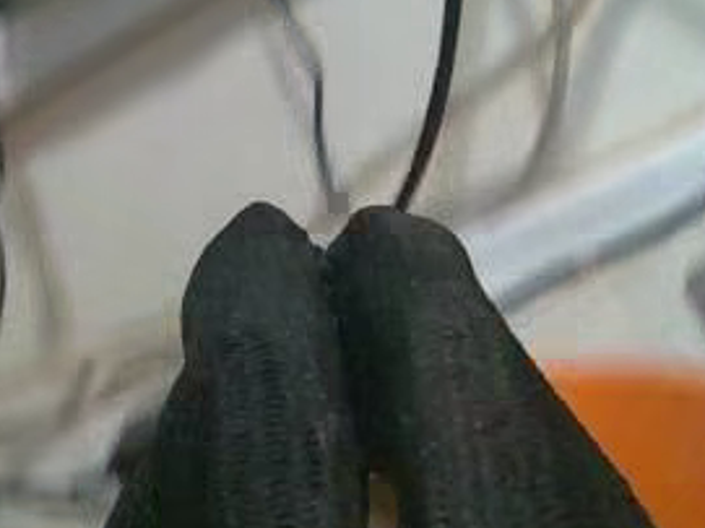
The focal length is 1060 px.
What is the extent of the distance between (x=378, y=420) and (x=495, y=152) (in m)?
0.46

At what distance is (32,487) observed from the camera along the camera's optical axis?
0.58 metres

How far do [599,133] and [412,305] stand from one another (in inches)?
17.96

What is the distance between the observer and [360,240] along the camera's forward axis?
0.09 meters

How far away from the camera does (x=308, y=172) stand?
52.9cm

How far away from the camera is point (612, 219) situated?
507 millimetres

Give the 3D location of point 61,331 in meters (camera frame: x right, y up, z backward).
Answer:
(-0.165, -0.039, -0.584)

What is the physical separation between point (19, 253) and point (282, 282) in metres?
0.53

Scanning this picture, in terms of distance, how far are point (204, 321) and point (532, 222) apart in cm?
45.5

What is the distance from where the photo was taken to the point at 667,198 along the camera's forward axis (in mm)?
501

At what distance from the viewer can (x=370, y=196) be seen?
1.678 ft

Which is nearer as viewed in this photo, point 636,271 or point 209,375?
point 209,375

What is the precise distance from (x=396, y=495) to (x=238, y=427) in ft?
0.04

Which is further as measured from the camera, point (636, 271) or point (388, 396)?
point (636, 271)

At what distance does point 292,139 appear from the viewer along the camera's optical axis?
527 mm

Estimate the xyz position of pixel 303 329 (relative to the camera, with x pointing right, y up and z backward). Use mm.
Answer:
(-4, -5, -75)

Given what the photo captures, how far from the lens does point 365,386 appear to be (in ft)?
0.25

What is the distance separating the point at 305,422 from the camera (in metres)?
0.07

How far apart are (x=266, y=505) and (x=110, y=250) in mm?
518

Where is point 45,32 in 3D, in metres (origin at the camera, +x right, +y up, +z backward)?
(-0.151, 0.113, -0.500)
